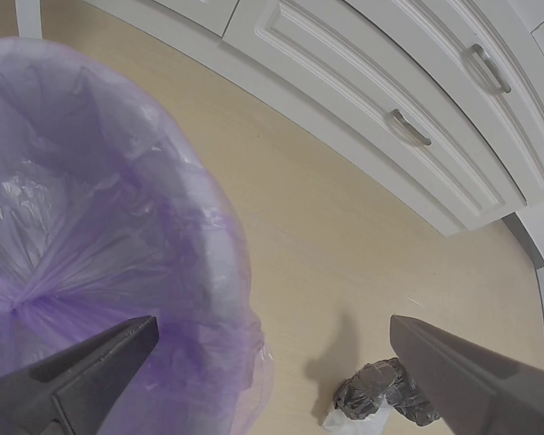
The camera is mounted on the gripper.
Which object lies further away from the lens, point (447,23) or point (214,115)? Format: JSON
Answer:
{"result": "point (214,115)"}
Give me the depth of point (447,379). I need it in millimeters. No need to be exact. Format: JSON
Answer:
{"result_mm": 57}
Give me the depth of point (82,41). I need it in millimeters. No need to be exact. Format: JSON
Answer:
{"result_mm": 346}
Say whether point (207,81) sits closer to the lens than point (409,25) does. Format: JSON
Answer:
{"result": false}
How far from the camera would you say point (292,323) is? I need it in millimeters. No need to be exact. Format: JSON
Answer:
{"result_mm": 360}
